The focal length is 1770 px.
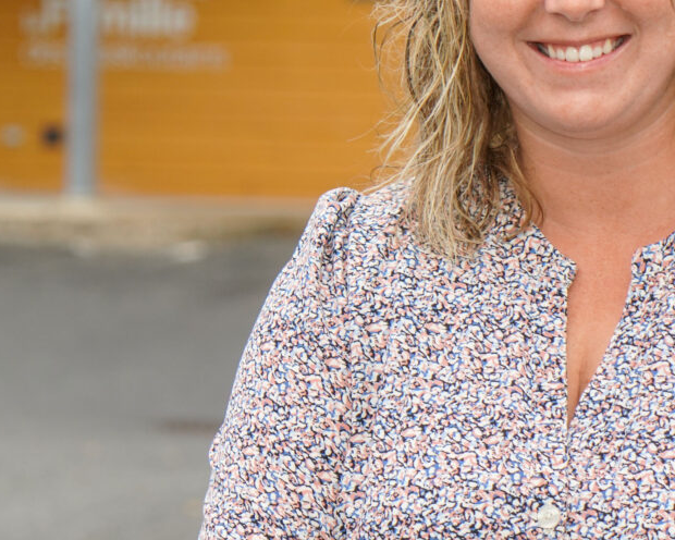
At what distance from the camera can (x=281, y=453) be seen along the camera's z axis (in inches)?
80.8

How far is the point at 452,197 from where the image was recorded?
6.97ft

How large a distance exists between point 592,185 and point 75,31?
35.0 feet

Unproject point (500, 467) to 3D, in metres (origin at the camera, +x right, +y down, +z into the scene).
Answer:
(0.18, 0.22, 1.97)

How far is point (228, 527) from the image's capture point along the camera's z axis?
2.04m

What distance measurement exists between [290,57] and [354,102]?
65 centimetres

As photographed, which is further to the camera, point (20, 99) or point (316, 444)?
point (20, 99)

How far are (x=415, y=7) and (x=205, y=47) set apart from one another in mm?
12253

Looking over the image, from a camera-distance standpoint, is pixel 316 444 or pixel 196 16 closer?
pixel 316 444

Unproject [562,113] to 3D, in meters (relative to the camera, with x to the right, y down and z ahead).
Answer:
(0.26, -0.18, 2.01)

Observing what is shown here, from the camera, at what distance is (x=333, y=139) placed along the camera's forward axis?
14.0 metres

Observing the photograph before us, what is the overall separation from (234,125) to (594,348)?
12.3 m

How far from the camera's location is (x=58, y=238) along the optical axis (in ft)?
41.2

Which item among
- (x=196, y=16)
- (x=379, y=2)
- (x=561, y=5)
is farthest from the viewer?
(x=196, y=16)

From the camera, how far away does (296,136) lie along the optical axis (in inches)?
556

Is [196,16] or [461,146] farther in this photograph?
[196,16]

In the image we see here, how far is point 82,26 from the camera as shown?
1240cm

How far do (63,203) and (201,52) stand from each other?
7.22ft

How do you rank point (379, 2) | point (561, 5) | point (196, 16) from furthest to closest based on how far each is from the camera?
point (196, 16)
point (379, 2)
point (561, 5)

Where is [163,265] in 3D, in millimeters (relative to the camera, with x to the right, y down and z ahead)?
(-1134, -35, 11652)

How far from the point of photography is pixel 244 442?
2.07 metres

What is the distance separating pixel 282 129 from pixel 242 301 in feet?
12.9

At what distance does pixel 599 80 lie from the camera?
2.00m
